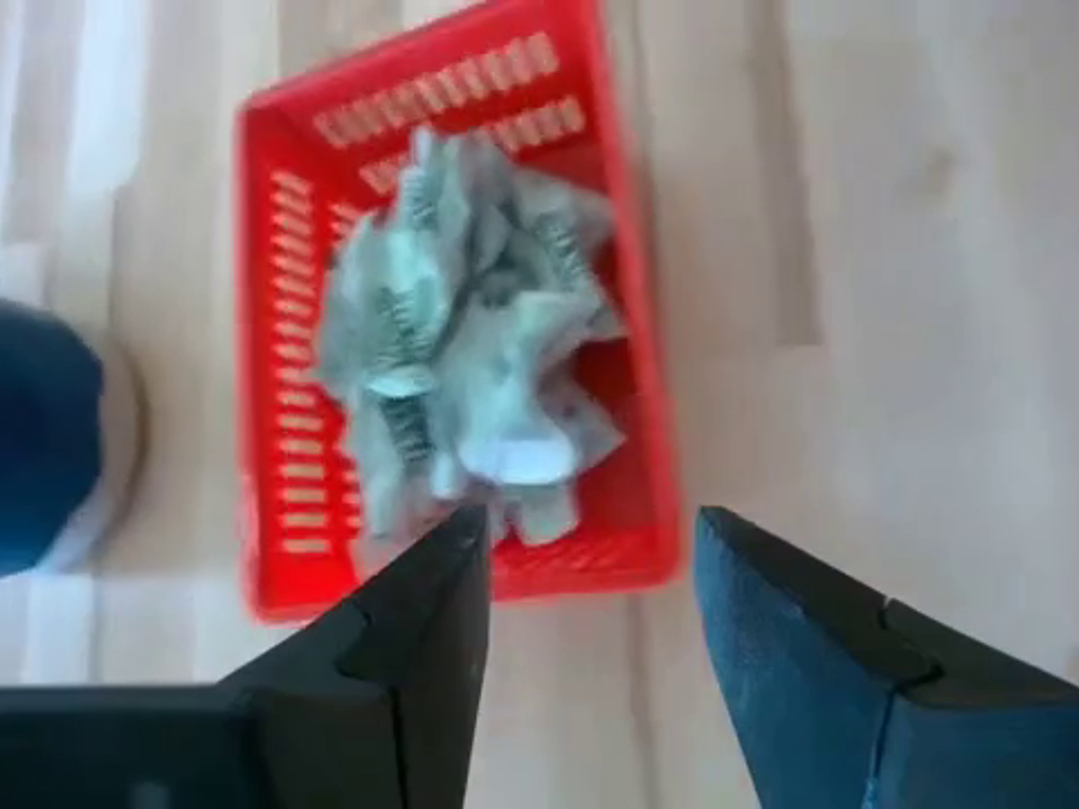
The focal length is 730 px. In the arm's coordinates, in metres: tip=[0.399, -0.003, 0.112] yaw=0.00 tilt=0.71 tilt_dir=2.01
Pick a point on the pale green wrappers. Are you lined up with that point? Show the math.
Pale green wrappers: at (455, 315)
Going straight down, the gripper lands at: (652, 560)
Gap right in the image ≈ -0.054 m
Gap up in the image ≈ 0.069 m
Image right, in the arm's axes = (cos(yaw), sin(yaw)) = (cos(0.00), sin(0.00)) = (1.000, 0.000)
Image up, in the arm's axes = (-sin(yaw), cos(yaw)) = (0.000, 1.000)
Move = gap right * image right + gap up * image up = -0.054 * (1.000, 0.000) + 0.069 * (0.000, 1.000) = (-0.054, 0.069) m
New position = tip + move = (0.399, -0.003) + (-0.054, 0.069) = (0.345, 0.066) m
Distance to move = sqrt((-0.054)^2 + 0.069^2) = 0.088 m
Lined up (within 0.02 m)? 0.088 >= 0.02, so no
